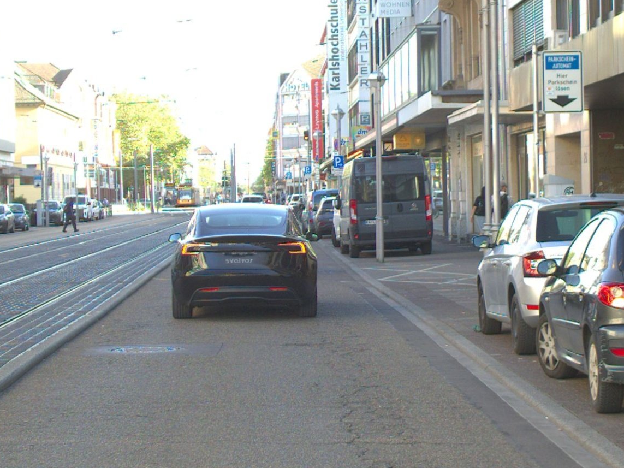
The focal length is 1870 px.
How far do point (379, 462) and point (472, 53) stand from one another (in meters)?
47.4

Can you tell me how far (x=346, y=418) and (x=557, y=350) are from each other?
2873mm

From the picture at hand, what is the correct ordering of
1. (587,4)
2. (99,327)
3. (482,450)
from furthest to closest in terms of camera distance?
1. (587,4)
2. (99,327)
3. (482,450)

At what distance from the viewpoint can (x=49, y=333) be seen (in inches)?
796

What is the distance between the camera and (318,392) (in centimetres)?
1479

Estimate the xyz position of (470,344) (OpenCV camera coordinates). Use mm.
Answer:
(1634, 1130, 19352)

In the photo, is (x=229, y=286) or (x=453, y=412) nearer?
(x=453, y=412)

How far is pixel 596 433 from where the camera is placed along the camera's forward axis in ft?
39.8

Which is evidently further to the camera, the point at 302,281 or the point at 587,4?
the point at 587,4

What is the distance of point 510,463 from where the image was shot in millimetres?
10996

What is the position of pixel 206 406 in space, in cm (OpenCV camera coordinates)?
(-79, 127, 1391)

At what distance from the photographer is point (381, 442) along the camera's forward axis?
11871 mm

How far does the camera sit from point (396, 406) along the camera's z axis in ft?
45.9

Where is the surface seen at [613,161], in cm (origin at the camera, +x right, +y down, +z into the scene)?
(560, -134, 3481)

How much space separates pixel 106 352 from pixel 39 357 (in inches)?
60.9

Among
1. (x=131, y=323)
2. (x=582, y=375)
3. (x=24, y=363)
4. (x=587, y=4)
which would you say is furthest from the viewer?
(x=587, y=4)

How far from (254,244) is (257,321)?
3.96ft

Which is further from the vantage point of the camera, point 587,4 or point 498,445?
point 587,4

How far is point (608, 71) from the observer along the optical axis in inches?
1037

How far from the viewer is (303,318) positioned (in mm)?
22668

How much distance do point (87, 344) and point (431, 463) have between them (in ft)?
29.2

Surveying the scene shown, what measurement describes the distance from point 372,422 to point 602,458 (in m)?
2.29

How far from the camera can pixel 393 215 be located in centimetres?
4318
